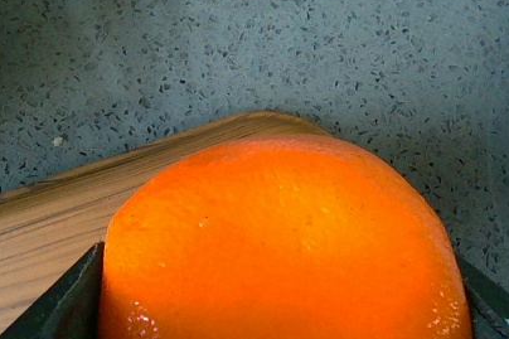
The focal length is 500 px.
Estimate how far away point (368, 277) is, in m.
0.077
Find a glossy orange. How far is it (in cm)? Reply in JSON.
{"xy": [285, 310], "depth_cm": 7.6}
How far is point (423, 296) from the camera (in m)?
0.077
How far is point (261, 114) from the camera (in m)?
0.152
